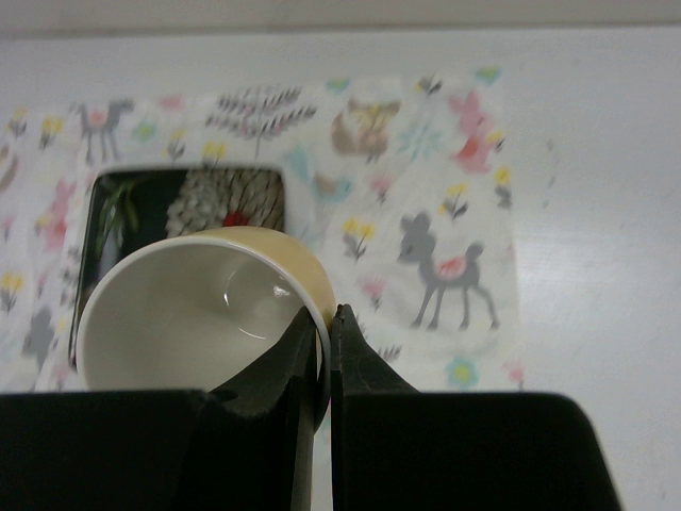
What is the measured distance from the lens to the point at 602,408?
1.038 feet

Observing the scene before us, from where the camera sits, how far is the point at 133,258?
13.0 cm

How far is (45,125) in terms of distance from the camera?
1.473ft

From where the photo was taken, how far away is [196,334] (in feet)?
0.57

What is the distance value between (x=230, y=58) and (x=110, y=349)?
1.224ft

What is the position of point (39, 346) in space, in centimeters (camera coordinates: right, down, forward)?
(-29.2, 8.5, 40.1)

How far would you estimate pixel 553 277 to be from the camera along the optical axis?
0.34 metres

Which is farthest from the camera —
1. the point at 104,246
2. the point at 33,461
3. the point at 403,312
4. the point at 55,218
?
the point at 55,218

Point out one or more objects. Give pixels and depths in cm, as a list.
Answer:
- mug [202,309]: 17.9 cm

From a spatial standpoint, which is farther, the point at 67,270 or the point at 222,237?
the point at 67,270

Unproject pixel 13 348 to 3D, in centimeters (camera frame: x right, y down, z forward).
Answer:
(-32.2, 8.8, 40.6)

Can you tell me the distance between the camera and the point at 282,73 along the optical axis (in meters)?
0.41

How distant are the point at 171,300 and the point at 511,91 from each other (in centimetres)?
34.3

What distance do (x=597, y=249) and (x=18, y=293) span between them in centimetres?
53.9

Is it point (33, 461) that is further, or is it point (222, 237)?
point (222, 237)

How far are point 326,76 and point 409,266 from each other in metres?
0.20

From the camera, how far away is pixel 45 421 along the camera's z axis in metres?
0.03

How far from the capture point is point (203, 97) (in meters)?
0.42
